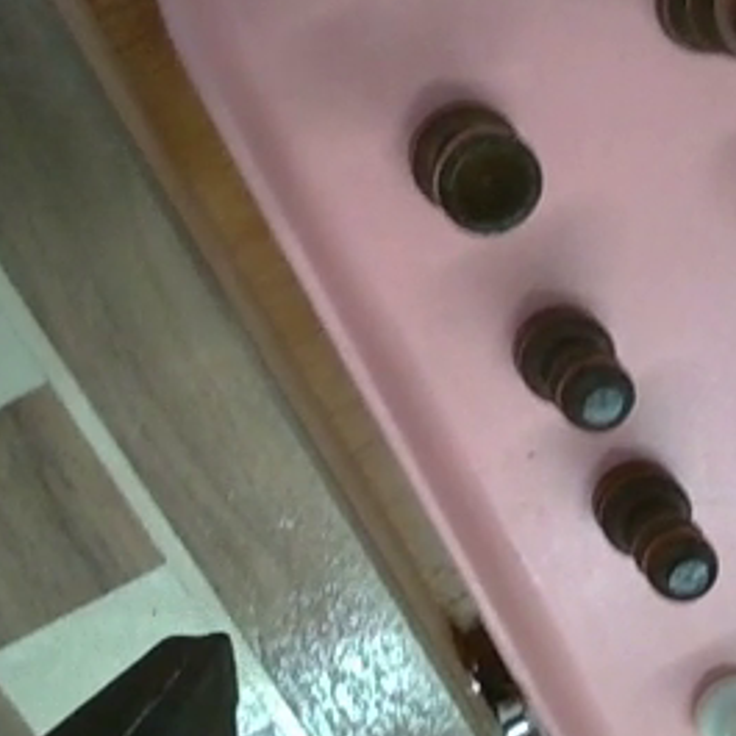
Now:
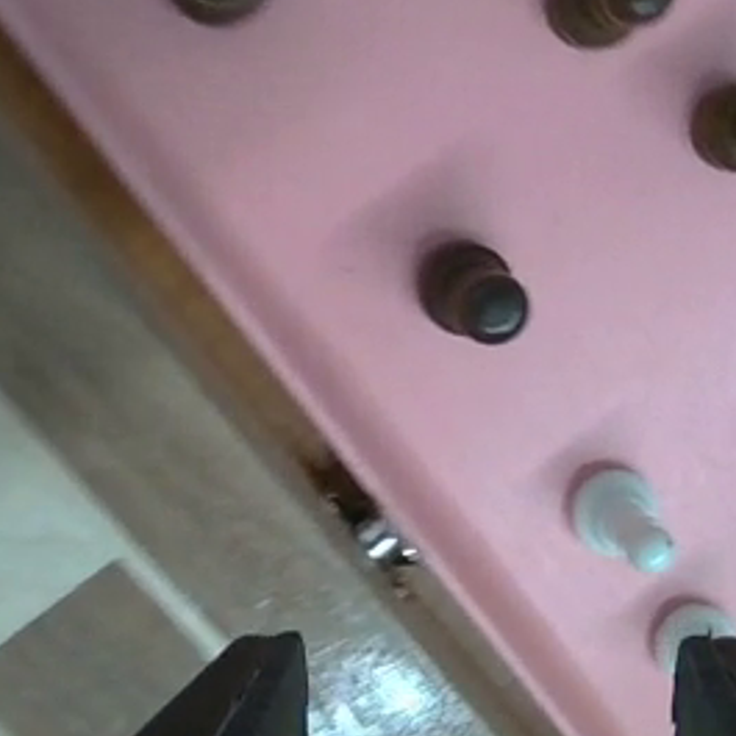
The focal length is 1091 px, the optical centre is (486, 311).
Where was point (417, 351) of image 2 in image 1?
[580, 540]
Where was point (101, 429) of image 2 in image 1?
[282, 603]
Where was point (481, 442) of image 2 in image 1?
[623, 633]
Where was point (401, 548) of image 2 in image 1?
[533, 733]
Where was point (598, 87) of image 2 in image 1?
out of view
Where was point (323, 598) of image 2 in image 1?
out of view
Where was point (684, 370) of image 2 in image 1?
out of view
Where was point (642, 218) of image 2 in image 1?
out of view
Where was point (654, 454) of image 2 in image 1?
out of view
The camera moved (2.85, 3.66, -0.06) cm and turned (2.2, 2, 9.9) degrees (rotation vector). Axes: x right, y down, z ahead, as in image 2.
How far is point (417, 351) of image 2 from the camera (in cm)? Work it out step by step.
Same point in image 1: (580, 540)
Lens distortion: small
Corrected for the turn = (580, 540) rotated by (-2.2, -2, -9.9) degrees = (584, 567)
Shift in y = 567 − 351 = 216 px
Pixels from centre = 567 − 311 = 256 px
Depth = (focal length × move down − pixels from centre × move ahead) ÷ shift = (1091 × 3.66 − 256 × (-0.06)) ÷ 216 = (3993.06 − (-15.36)) ÷ 216 = 4008.42 ÷ 216 = 18.6 cm
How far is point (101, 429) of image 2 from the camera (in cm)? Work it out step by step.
Same point in image 1: (282, 603)
Lens distortion: small
Corrected for the turn = (282, 603) rotated by (-2.2, -2, -9.9) degrees = (298, 685)
Shift in y = 685 − 429 = 256 px
Pixels from centre = 685 − 311 = 374 px
Depth = (focal length × move down − pixels from centre × move ahead) ÷ shift = (1091 × 3.66 − 374 × (-0.06)) ÷ 256 = (3993.06 − (-22.44)) ÷ 256 = 4015.5 ÷ 256 = 15.7 cm
